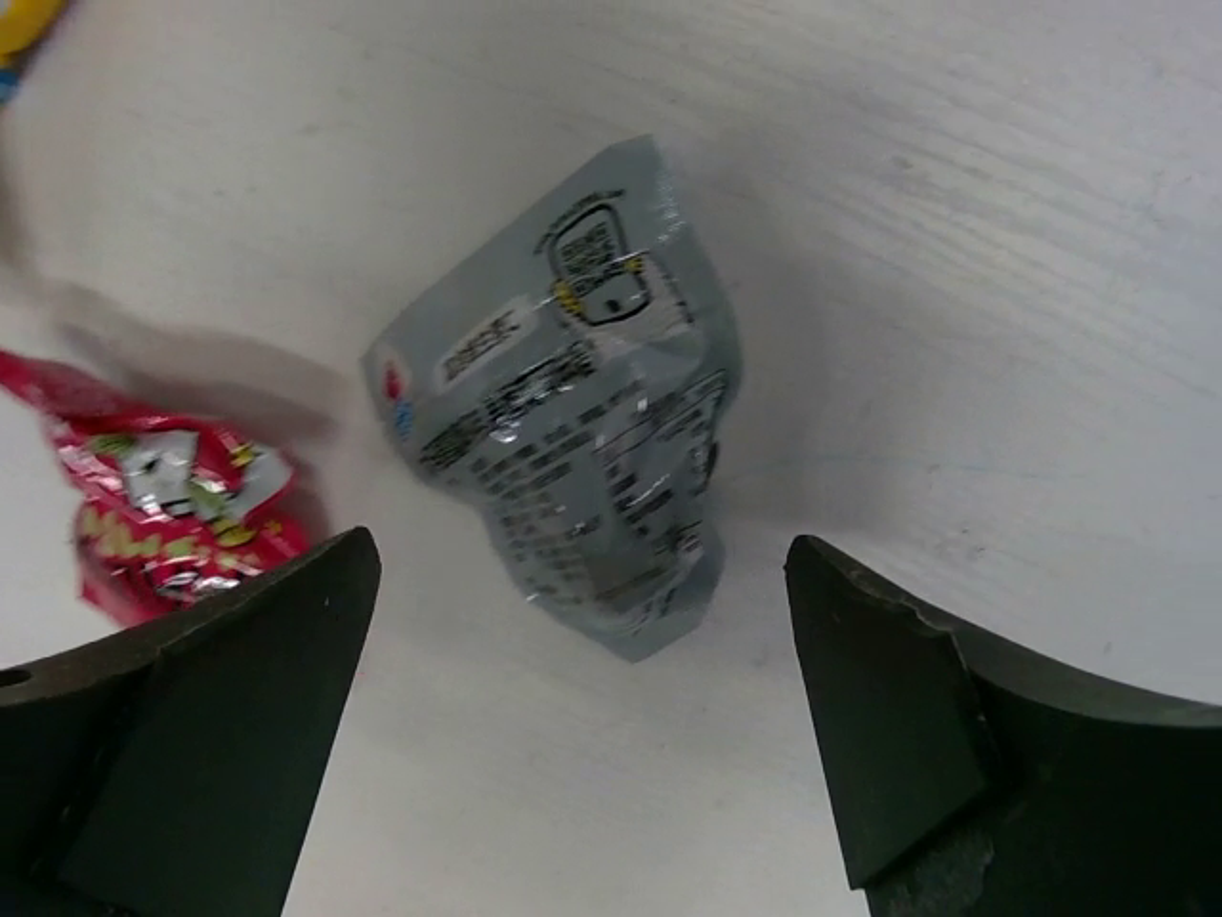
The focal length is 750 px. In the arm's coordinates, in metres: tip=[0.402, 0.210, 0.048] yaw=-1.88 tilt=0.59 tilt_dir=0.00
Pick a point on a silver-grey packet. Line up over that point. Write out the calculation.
Silver-grey packet: at (573, 430)
Going straight down, the gripper lands at: (583, 547)
Offset right in the image ≈ -0.002 m
Offset up in the image ≈ 0.023 m
Image right, in the arm's axes = (cos(yaw), sin(yaw)) = (cos(-1.88), sin(-1.88)) = (-0.304, -0.953)
Image up, in the arm's axes = (-sin(yaw), cos(yaw)) = (0.953, -0.304)
Move = offset right · image right + offset up · image up = -0.002 · (-0.304, -0.953) + 0.023 · (0.953, -0.304) = (0.023, -0.005) m
Target = tip + move = (0.402, 0.210) + (0.023, -0.005) = (0.425, 0.205) m
Length of the move = √(0.023² + (-0.005)²) = 0.024 m
Lined up before the move (within 0.02 m)? 0.024 ≥ 0.02, so no
